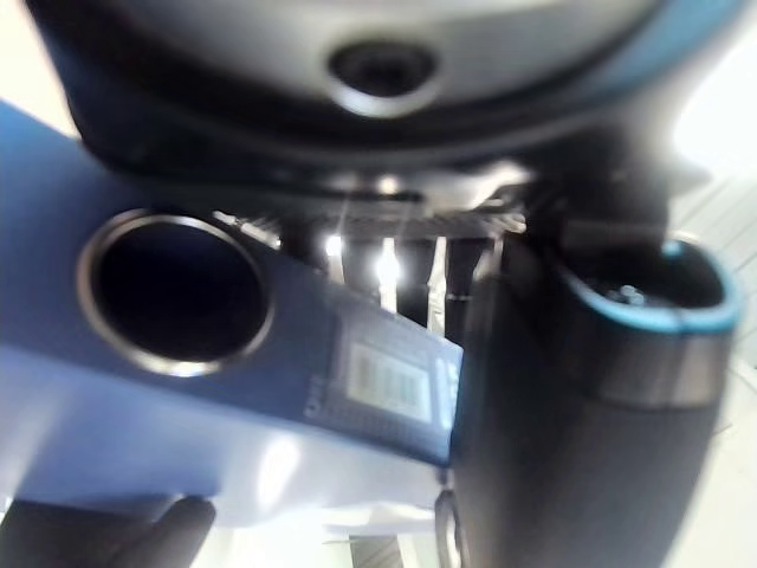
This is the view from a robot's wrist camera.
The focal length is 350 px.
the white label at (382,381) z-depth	8.1cm
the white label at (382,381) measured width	1.2cm
